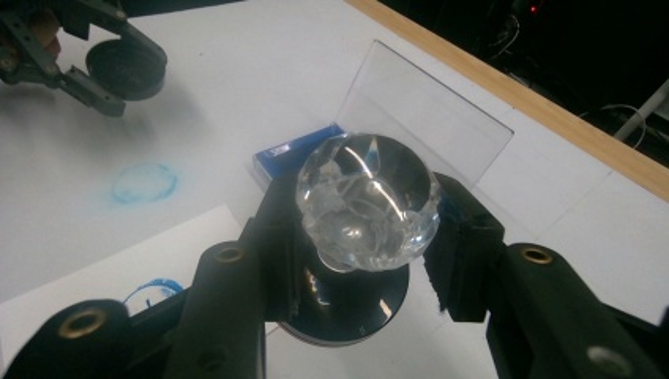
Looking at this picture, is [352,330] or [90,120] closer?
[352,330]

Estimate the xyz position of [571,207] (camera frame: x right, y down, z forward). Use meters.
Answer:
(0.215, 0.017, 0.308)

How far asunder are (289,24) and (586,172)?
41.2cm

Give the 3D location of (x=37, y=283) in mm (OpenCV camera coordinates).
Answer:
(-186, 59, 213)

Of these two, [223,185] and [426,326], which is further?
[223,185]

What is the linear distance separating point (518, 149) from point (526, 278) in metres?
0.338

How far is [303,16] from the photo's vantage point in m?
0.512

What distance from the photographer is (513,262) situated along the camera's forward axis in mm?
68

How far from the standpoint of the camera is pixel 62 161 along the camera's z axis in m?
0.280

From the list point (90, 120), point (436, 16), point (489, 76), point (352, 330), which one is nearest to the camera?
point (352, 330)

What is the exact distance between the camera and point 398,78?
0.902 feet

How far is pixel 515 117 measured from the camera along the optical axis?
0.394 meters

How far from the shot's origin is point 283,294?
0.259ft

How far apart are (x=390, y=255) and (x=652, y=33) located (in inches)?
71.92

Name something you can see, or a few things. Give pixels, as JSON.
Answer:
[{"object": "clear faceted knob", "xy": [366, 196]}]

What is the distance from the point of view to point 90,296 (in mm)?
211

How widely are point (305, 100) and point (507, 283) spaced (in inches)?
13.06

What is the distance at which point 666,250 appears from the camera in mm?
286
